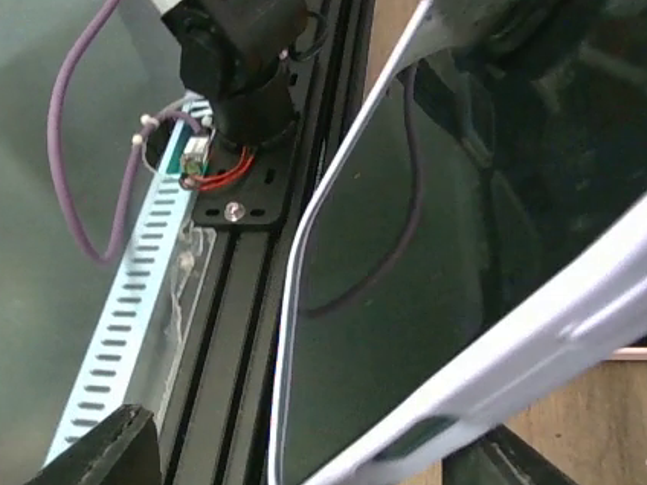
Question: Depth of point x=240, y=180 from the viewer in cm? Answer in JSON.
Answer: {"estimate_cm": 45.1}

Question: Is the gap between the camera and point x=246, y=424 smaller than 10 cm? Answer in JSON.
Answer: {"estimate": false}

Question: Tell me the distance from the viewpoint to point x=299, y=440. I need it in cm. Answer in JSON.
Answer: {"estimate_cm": 11.2}

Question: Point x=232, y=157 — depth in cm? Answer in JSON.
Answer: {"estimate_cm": 46.4}

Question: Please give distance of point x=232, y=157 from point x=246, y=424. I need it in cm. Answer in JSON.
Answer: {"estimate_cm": 20.9}

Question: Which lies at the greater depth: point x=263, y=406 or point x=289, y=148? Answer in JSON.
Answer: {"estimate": "point x=289, y=148"}

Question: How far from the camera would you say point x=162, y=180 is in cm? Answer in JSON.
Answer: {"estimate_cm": 47.9}

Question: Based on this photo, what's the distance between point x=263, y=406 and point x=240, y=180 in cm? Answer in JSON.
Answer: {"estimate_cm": 17.4}

